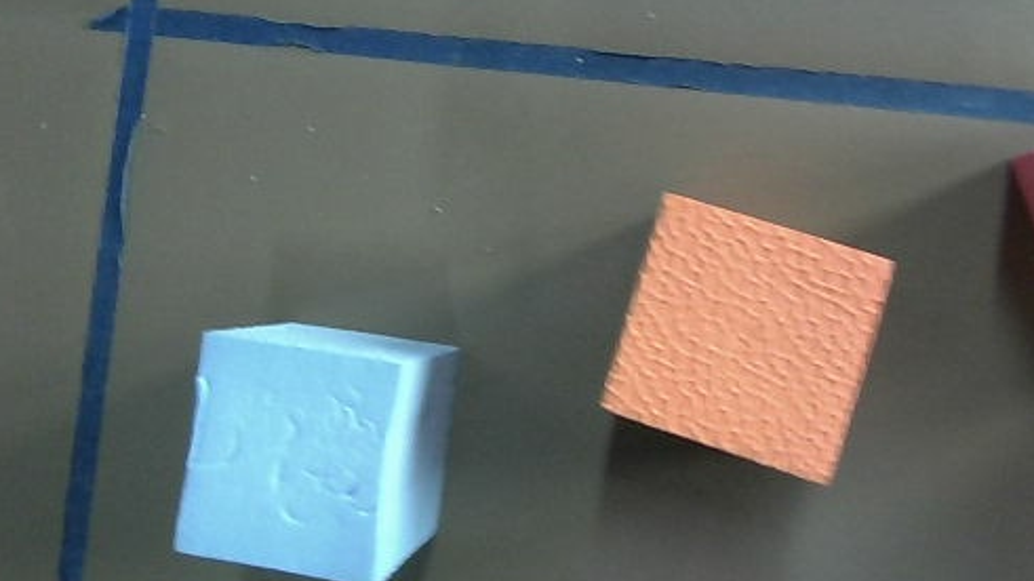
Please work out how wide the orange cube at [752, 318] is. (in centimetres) 6.1 cm.
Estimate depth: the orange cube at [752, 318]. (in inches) 9.8 in.
